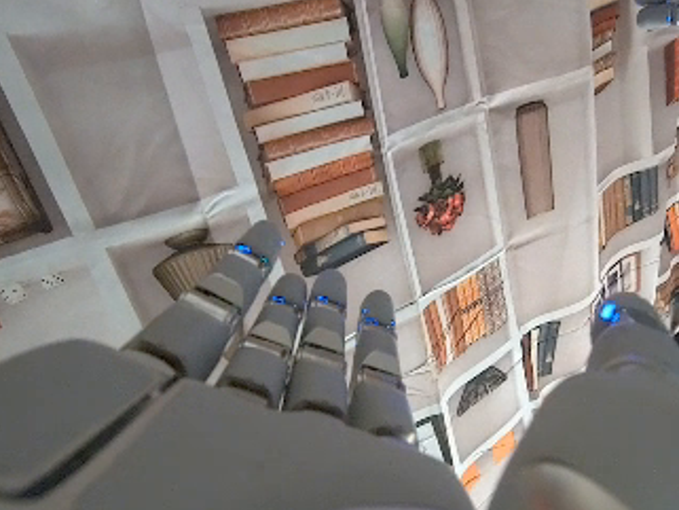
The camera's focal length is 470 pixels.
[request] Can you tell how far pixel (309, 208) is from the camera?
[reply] About 21 in
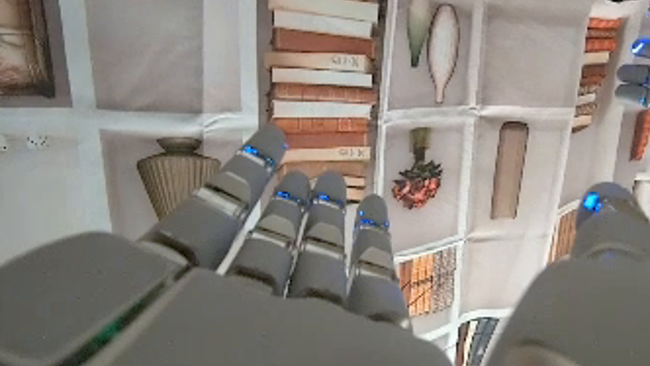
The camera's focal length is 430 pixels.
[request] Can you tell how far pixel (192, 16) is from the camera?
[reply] About 18 in
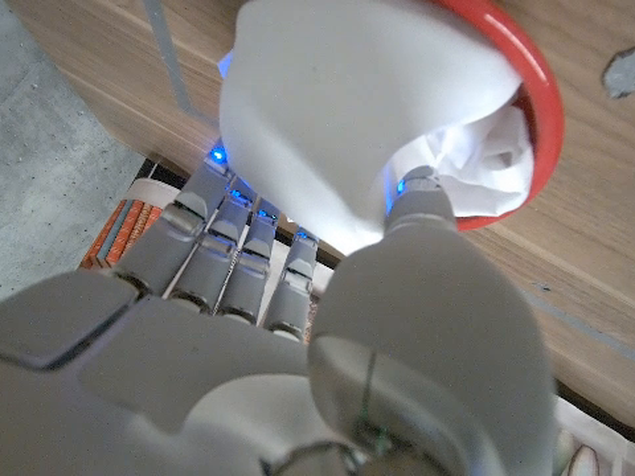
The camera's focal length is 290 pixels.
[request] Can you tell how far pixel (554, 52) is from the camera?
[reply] About 6 in
